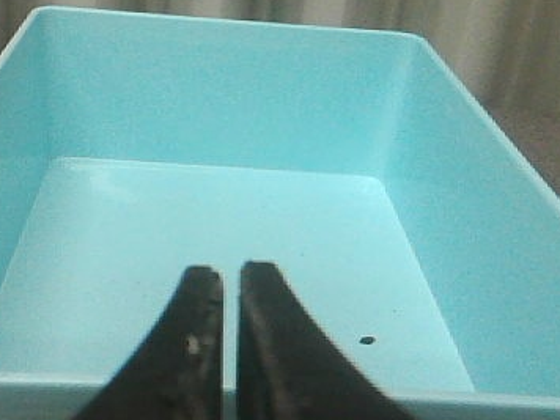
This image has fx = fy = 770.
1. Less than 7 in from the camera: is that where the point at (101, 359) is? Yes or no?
no
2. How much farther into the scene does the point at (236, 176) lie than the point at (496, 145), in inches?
about 5.7 in
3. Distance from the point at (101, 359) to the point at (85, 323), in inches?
about 1.0 in
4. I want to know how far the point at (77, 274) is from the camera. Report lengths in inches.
about 15.6 in
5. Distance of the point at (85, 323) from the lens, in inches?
about 14.4 in
